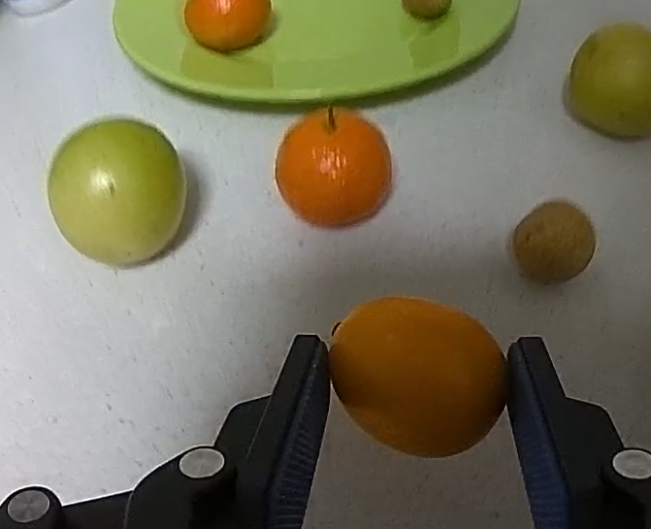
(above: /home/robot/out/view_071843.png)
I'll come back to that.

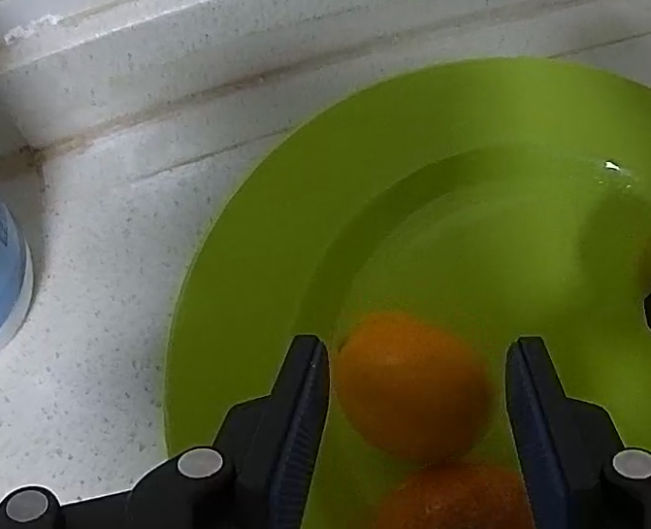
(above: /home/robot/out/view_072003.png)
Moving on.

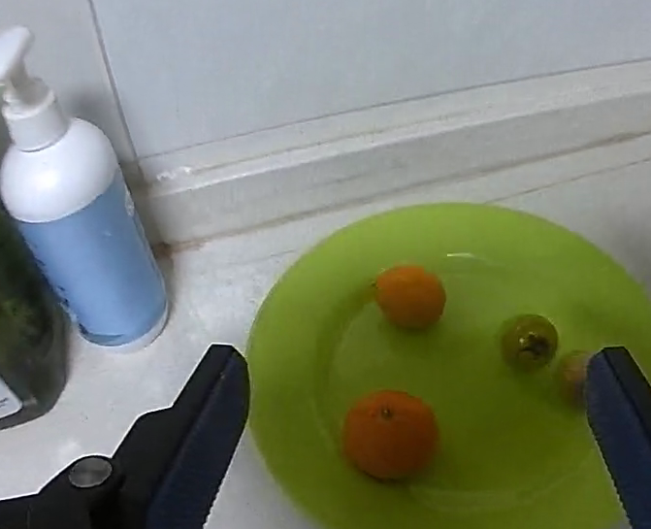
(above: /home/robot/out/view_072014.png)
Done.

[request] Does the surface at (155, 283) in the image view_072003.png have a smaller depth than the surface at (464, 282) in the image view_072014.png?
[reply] Yes.
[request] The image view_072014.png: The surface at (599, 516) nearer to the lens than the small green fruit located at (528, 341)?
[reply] Yes.
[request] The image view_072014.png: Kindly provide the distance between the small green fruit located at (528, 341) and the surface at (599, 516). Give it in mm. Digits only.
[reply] 94
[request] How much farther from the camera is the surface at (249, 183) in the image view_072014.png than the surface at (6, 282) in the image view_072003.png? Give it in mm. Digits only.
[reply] 203
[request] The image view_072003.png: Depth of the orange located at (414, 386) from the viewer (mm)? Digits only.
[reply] 108
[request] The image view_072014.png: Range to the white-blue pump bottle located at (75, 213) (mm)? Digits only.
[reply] 250
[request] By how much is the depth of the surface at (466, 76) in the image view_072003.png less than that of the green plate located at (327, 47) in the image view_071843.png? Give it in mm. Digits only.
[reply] 82
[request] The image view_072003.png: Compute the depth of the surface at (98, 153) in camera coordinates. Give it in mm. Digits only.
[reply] 212
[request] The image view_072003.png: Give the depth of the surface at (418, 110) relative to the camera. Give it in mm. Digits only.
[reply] 188
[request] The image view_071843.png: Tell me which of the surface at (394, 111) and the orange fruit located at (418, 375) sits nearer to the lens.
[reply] orange fruit located at (418, 375)
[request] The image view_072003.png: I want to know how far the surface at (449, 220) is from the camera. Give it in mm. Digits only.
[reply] 184
